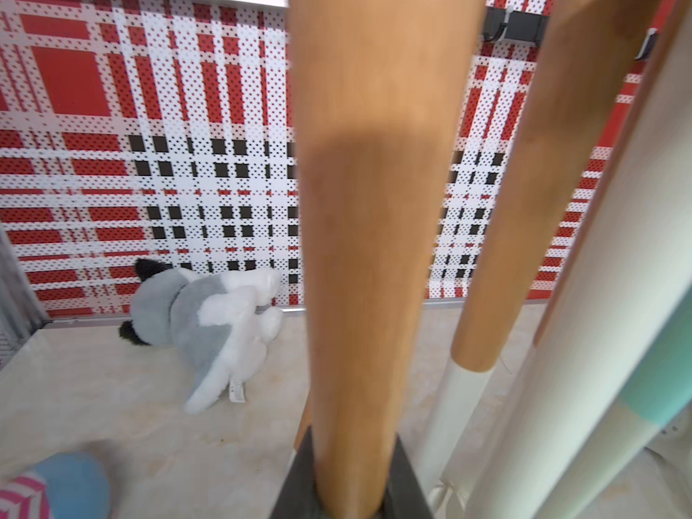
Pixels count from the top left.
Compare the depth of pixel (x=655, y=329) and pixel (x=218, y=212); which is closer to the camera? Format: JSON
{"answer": "pixel (x=655, y=329)"}

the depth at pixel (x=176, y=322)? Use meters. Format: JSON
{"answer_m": 0.421}

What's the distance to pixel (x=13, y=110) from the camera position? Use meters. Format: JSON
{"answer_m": 0.406}

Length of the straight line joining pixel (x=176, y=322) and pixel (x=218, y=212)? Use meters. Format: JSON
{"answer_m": 0.187}

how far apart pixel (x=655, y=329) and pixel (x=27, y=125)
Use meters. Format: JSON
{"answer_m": 0.625}

